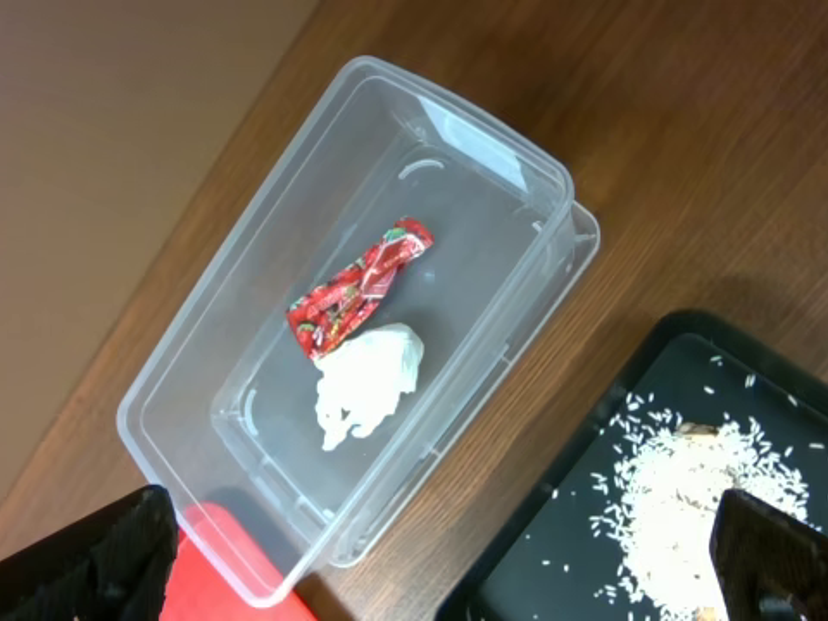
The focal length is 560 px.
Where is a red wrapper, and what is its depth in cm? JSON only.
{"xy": [328, 313], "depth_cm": 43.9}
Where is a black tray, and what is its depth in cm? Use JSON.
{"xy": [696, 354], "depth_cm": 35.6}
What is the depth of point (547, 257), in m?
0.33
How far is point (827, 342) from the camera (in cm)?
33.1
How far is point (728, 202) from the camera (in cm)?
36.4
